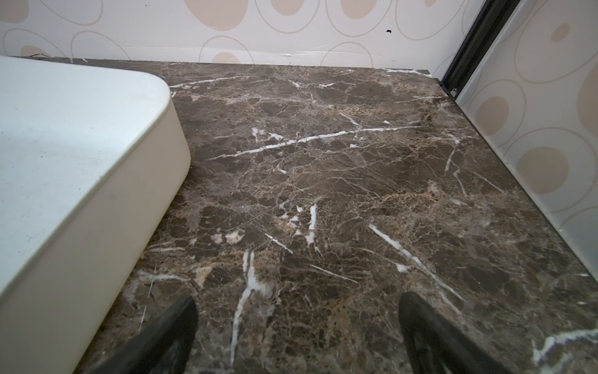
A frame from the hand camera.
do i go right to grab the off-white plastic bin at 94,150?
no
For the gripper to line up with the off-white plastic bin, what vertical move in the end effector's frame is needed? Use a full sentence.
The TCP, moving up or down in the tool frame to center on the off-white plastic bin, needs to go 1.6 centimeters up.
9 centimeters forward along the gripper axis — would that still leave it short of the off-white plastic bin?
yes
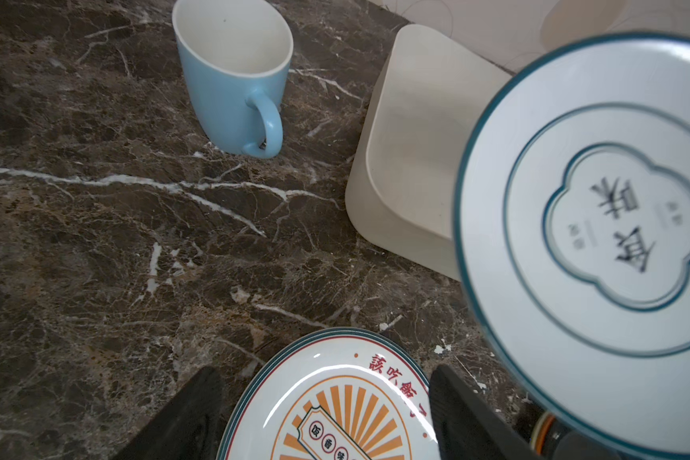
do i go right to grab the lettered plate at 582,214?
yes
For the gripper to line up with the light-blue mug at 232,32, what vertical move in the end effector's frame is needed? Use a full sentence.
The TCP, moving up or down in the tool frame to center on the light-blue mug, needs to go 12.6 centimeters up.
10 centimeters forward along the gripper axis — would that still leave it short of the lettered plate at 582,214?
no
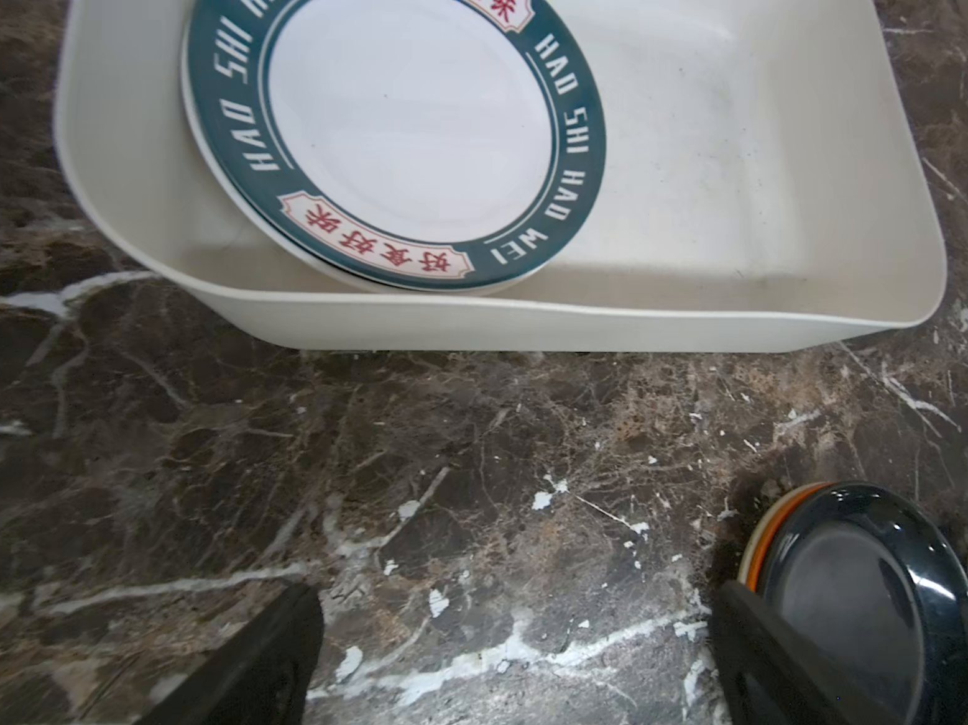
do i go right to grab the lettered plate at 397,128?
no
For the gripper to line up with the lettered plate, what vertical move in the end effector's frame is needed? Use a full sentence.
The TCP, moving up or down in the tool frame to center on the lettered plate, needs to go 9.5 centimeters up.
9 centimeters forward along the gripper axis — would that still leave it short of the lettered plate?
yes
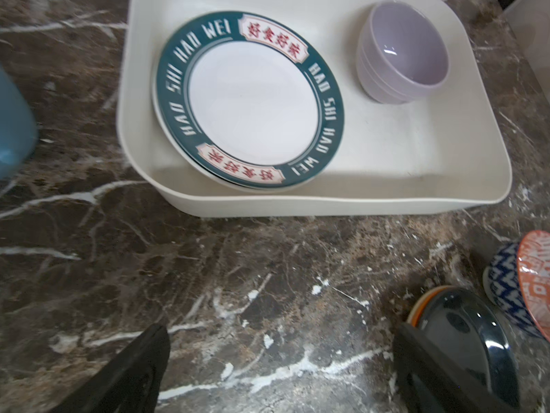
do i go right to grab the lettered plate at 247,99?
no
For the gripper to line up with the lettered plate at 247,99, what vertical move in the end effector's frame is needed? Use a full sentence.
The TCP, moving up or down in the tool frame to center on the lettered plate at 247,99, needs to go 7.3 centimeters up.
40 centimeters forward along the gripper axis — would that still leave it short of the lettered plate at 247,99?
no
